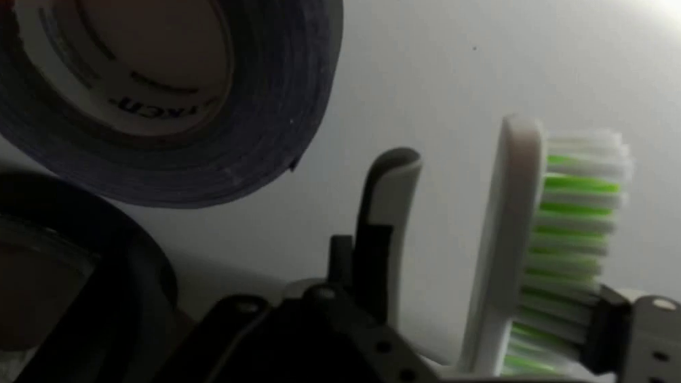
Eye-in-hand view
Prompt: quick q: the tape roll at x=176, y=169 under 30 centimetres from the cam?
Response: yes

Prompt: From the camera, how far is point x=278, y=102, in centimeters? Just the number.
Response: 18.6

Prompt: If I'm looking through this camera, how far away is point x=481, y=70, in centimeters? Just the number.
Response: 22.3

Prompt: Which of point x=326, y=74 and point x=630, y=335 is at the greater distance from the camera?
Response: point x=326, y=74

